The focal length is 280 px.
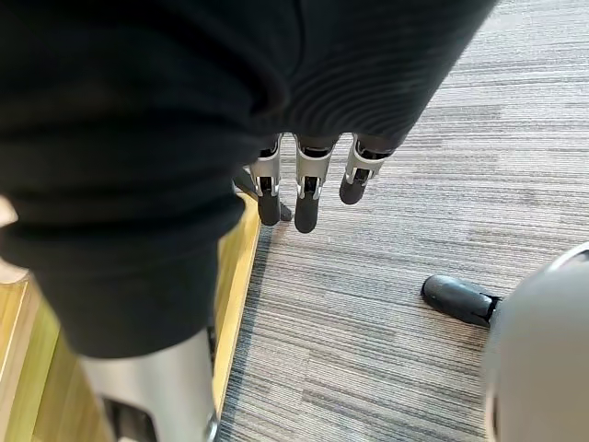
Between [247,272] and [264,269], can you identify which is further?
[264,269]

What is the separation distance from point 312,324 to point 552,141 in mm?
559

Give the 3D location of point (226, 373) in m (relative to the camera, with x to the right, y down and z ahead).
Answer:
(-0.115, 0.271, 0.526)

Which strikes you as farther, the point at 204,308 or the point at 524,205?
the point at 524,205

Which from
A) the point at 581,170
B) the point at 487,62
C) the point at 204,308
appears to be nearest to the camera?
the point at 204,308

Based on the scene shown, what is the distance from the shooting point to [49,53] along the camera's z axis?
31mm

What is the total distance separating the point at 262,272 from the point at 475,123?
1.754 feet

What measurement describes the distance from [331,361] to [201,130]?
23.05 inches

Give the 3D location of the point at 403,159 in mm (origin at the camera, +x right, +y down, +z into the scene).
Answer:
(242, -148, 577)

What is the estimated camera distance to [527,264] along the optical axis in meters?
0.466

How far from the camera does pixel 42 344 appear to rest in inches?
9.41

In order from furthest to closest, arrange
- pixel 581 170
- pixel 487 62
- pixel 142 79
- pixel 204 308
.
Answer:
pixel 487 62 → pixel 581 170 → pixel 204 308 → pixel 142 79

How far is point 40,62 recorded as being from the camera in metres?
0.031

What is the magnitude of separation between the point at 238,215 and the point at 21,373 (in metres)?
0.297

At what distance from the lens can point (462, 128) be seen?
547 mm

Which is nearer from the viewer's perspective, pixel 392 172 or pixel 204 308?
pixel 204 308

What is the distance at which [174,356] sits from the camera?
5.8cm

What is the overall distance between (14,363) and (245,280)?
0.360 metres

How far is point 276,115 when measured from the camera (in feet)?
0.205

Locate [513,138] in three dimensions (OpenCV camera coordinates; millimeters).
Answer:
(420, -171, 510)

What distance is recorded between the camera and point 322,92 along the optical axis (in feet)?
0.199

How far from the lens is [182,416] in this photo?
0.060m

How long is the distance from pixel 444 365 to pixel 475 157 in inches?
15.20
